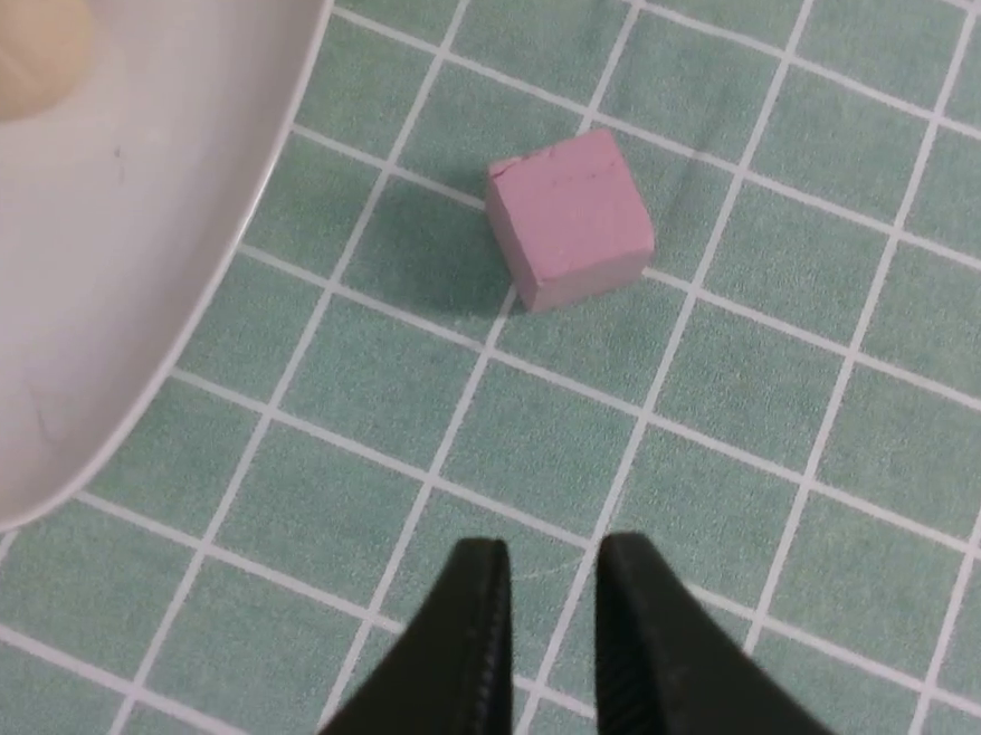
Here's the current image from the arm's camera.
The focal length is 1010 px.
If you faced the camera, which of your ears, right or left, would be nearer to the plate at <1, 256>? Right.
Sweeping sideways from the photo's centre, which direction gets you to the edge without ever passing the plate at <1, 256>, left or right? Right.
